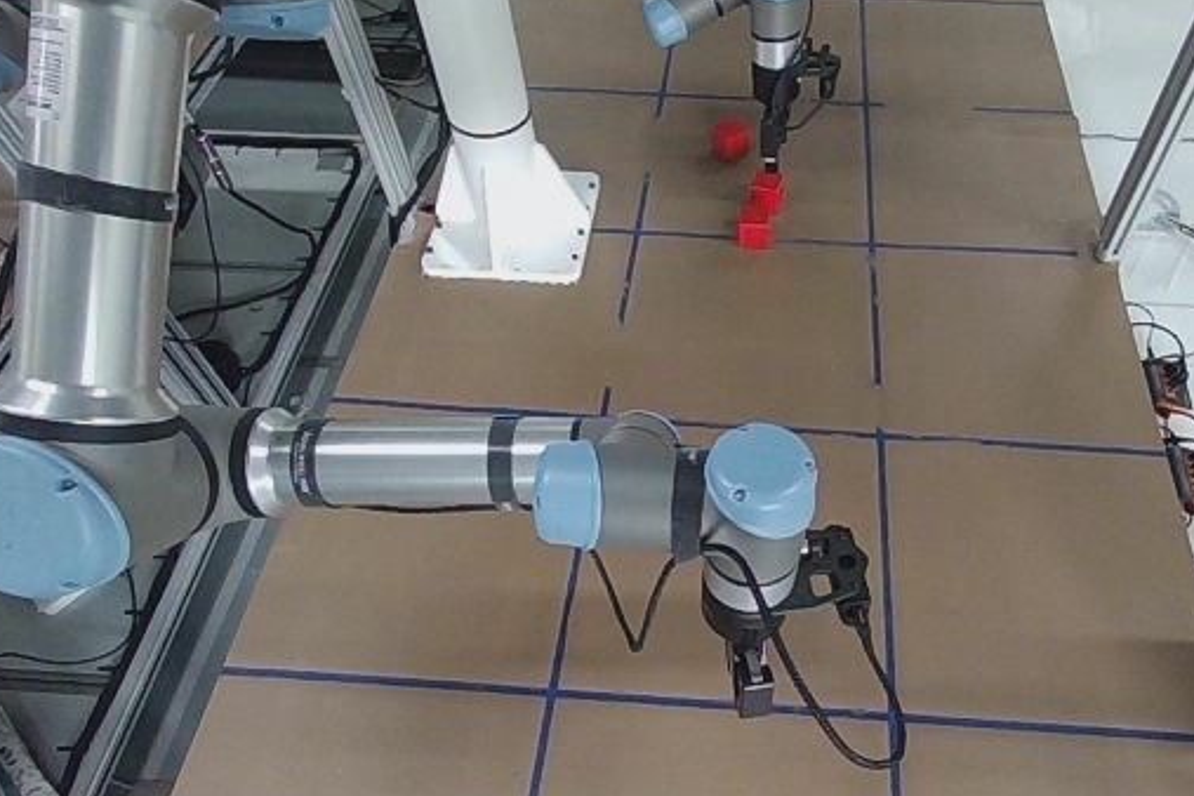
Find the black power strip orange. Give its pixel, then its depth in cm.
(1166, 377), 138.7 cm
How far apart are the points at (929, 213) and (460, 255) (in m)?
0.800
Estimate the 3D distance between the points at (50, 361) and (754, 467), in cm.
46.6
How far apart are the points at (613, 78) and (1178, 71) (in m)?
1.027
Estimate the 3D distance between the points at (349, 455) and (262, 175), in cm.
245.7
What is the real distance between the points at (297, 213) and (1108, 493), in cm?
240.6
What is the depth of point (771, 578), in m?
0.640
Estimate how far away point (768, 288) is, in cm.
140.4
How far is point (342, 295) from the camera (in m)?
2.567
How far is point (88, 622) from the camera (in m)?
1.861
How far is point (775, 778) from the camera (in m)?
0.967
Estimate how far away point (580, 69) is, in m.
1.769
